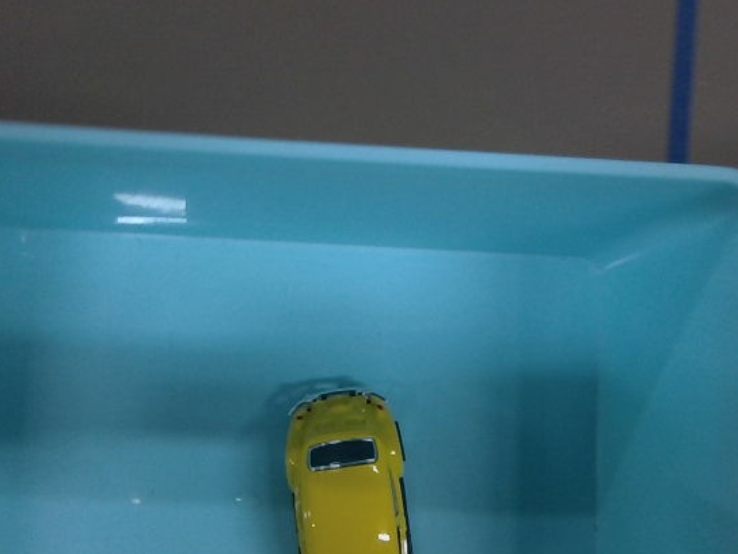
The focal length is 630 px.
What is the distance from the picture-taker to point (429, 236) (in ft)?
0.94

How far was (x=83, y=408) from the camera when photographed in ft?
0.95

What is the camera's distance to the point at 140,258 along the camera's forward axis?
29.9 cm

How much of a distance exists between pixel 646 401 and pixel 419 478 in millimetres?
108

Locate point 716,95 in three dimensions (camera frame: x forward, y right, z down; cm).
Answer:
(31.6, 17.8, -9.3)

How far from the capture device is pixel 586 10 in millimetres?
323

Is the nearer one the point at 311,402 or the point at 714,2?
the point at 311,402

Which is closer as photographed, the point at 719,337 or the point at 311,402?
the point at 719,337

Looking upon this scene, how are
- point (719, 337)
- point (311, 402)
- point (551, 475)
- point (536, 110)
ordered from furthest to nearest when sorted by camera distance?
point (536, 110) > point (551, 475) > point (311, 402) > point (719, 337)

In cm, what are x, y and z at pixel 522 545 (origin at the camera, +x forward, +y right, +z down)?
(29.3, 7.3, 12.7)

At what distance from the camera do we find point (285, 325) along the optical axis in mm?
299

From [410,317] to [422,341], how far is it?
1.3 cm

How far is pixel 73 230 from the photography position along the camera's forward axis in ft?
0.97

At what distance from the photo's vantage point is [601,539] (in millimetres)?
292

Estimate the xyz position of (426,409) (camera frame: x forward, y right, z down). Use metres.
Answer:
(0.297, 0.027, 0.063)

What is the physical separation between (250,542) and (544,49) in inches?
11.13

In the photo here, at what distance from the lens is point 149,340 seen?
295 millimetres

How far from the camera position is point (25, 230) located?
296 mm

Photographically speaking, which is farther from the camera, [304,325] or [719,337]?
[304,325]

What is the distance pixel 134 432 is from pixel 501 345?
177 millimetres

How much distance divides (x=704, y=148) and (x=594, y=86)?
6.4cm

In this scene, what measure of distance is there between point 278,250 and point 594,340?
16.0 cm

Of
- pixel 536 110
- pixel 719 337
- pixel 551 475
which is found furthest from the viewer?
pixel 536 110
